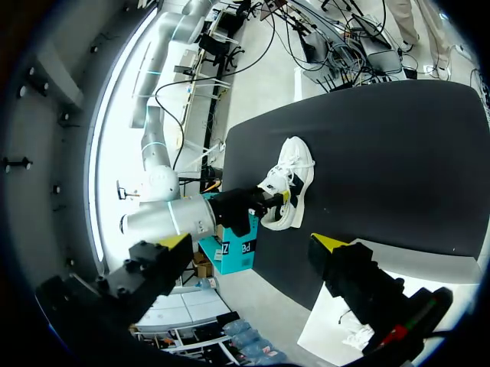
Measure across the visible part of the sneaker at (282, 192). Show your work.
Physical size ≈ 27.7 cm
Endpoints: (273, 229), (297, 137)
Size in pixels = √((297 − 273)² + (229 − 137)²) = 95 px
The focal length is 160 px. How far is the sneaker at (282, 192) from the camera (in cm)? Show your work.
Depth = focal length × physical size ÷ size in pixels = 160 × 27.7 ÷ 95 = 46.7 cm
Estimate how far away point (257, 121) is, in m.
0.705
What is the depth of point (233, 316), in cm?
207.4
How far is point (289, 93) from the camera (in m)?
1.555
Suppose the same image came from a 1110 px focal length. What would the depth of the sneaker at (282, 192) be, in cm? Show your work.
Depth = focal length × physical size ÷ size in pixels = 1110 × 27.7 ÷ 95 = 323.7 cm
